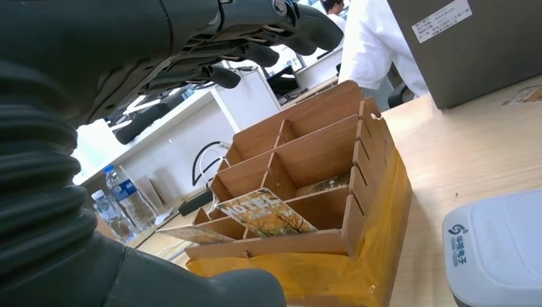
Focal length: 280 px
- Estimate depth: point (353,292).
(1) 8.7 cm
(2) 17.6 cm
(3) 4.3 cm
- 2
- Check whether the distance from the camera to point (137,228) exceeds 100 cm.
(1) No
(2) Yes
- 1
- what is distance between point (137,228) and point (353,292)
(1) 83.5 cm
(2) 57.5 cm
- 1
